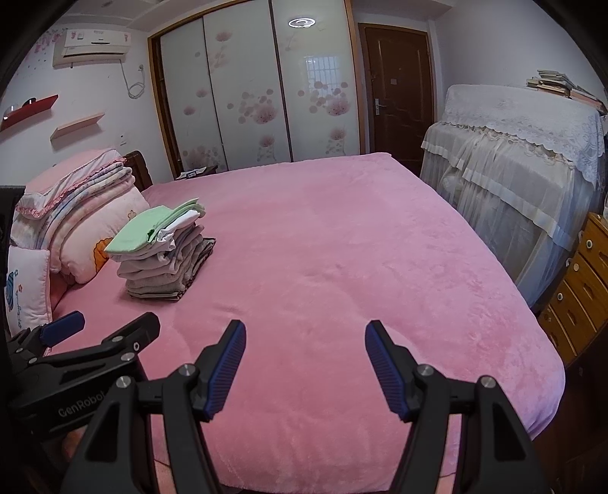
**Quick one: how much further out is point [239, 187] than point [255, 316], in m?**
0.75

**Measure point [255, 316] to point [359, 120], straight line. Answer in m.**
2.11

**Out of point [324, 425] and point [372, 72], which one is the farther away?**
point [372, 72]

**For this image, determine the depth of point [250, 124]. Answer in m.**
1.93

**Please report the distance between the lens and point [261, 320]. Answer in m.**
0.46

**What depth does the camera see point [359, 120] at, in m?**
1.87

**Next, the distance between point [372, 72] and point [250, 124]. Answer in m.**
1.57

